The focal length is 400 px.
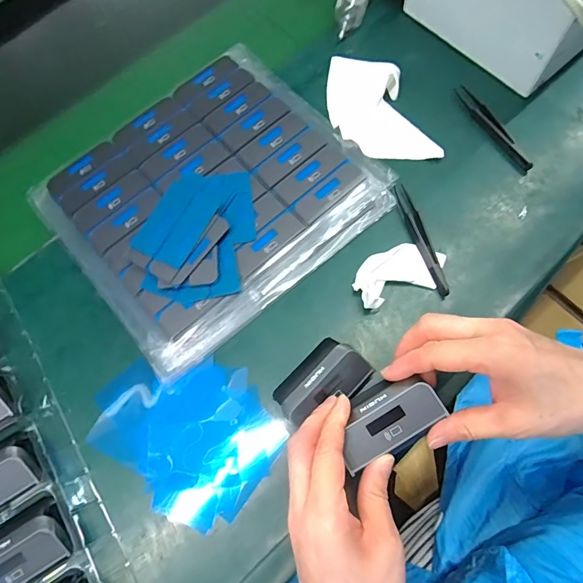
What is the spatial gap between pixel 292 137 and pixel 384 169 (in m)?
0.09

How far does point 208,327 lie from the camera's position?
33.5cm

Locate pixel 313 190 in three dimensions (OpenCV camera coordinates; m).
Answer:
(0.021, -0.091, 0.365)

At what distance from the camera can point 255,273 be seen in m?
0.34

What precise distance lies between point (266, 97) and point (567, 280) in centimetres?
68.5

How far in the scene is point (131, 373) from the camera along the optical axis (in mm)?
337

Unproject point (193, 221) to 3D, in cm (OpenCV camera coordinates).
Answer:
(-8.4, -6.1, 35.5)

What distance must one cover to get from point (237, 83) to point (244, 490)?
1.243ft

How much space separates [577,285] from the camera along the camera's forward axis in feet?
2.46

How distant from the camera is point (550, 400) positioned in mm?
219

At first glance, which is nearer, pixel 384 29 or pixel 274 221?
pixel 274 221

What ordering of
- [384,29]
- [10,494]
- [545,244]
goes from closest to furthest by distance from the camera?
1. [10,494]
2. [545,244]
3. [384,29]

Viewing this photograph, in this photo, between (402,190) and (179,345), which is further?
(402,190)

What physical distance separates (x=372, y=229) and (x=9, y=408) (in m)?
0.34

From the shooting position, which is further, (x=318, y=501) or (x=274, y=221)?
(x=274, y=221)

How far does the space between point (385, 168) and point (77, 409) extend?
34.4 cm

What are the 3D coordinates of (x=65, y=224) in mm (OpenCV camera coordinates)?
(-207, -61, 381)

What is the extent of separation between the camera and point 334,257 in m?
0.37

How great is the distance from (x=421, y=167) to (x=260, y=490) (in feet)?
1.04

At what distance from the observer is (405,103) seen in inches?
16.19

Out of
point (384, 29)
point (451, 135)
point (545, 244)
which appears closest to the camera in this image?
point (545, 244)

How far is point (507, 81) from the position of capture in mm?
406

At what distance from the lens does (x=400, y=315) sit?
33.7cm
